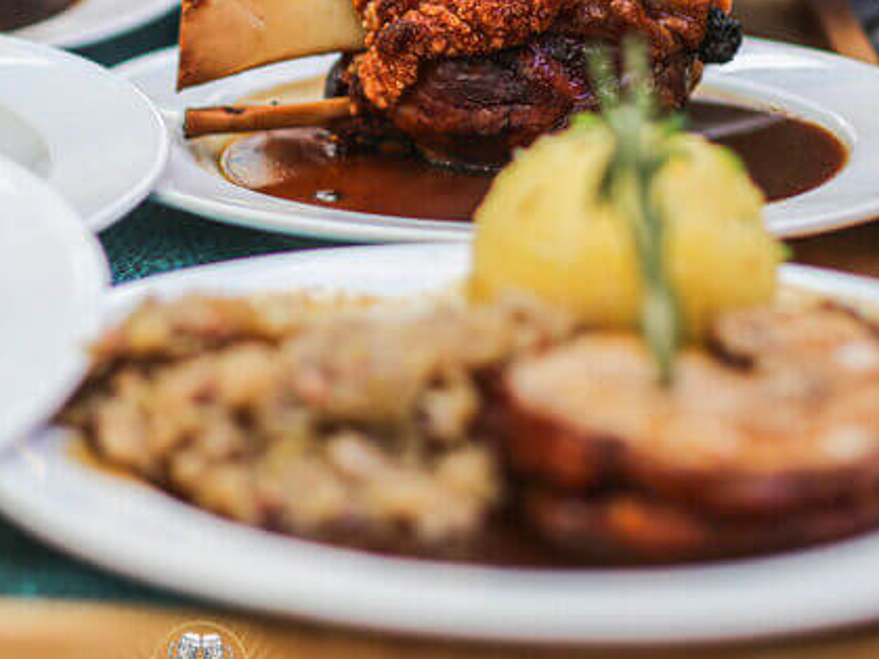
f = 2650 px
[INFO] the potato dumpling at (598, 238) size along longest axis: 7.9 centimetres
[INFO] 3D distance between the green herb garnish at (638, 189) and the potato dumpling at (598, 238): 2.4 centimetres
